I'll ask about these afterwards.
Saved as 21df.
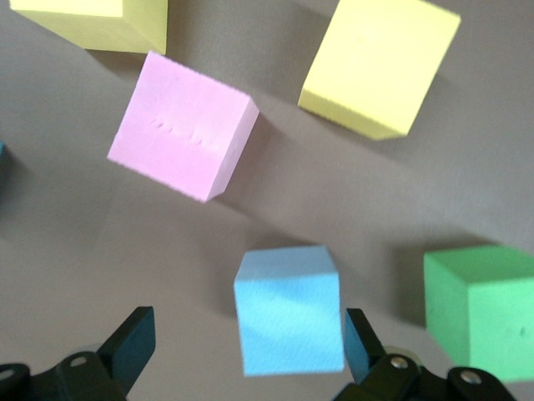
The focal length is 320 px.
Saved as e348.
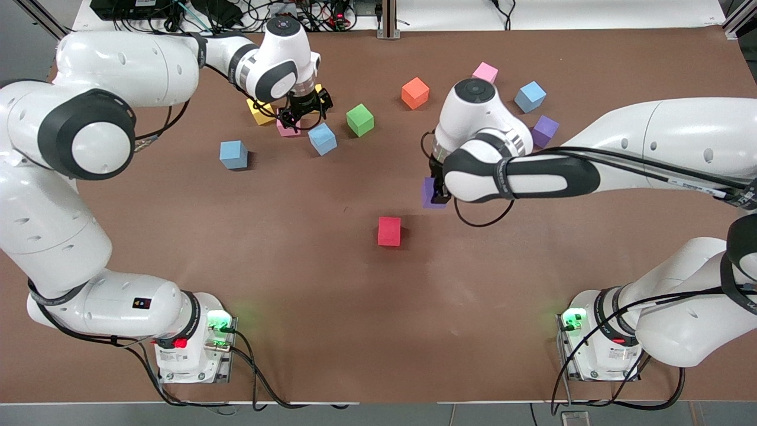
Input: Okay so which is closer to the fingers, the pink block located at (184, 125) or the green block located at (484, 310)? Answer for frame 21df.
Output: pink block
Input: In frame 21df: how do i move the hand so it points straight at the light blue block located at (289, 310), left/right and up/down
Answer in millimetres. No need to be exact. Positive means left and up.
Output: [-22, 0]
